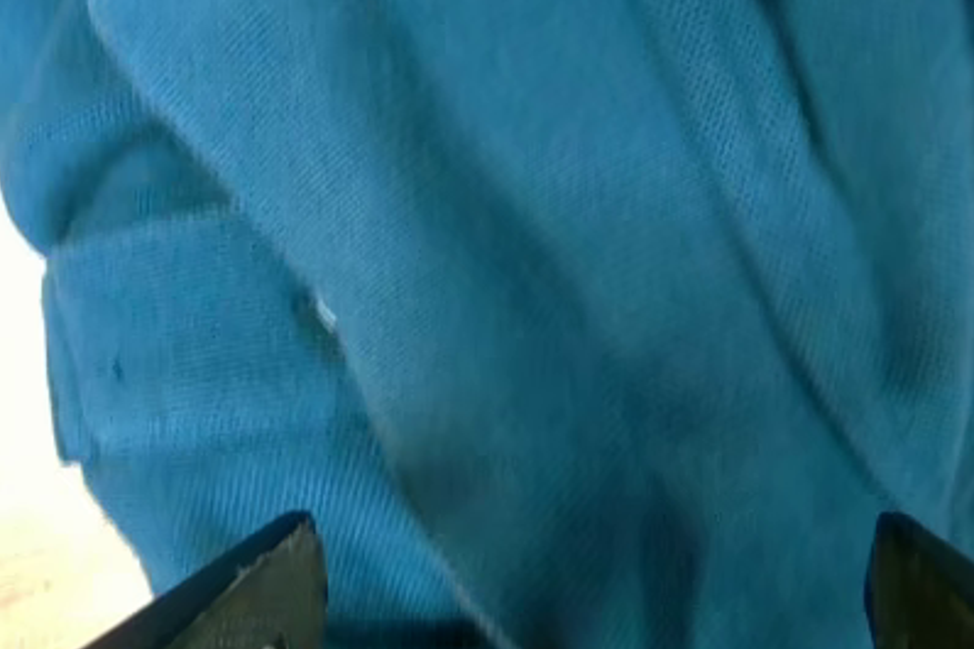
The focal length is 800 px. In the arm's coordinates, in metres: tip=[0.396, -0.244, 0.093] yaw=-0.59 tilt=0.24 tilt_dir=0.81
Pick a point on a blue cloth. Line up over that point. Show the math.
Blue cloth: at (556, 148)
Where the gripper would land: (588, 413)
Gap right in the image ≈ -0.005 m
Gap up in the image ≈ 0.045 m
Image right, in the arm's axes = (cos(yaw), sin(yaw)) = (cos(-0.59), sin(-0.59)) = (0.831, -0.556)
Image up, in the arm's axes = (-sin(yaw), cos(yaw)) = (0.556, 0.831)
Move = gap right × image right + gap up × image up = -0.005 × (0.831, -0.556) + 0.045 × (0.556, 0.831) = (0.021, 0.040) m
New position = tip + move = (0.396, -0.244) + (0.021, 0.040) = (0.417, -0.204) m
Length of the move = √(0.021² + 0.040²) = 0.045 m
Lined up already (within 0.02 m)? 0.045 ≥ 0.02, so no
